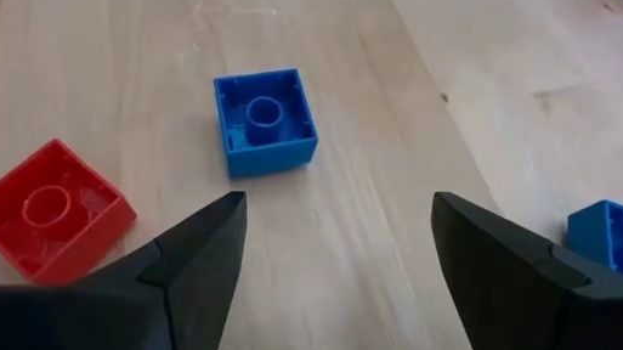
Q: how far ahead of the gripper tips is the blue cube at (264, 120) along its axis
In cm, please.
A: 4.4 cm
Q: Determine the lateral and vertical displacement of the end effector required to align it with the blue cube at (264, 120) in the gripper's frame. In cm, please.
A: left by 2.4 cm, then up by 1.0 cm
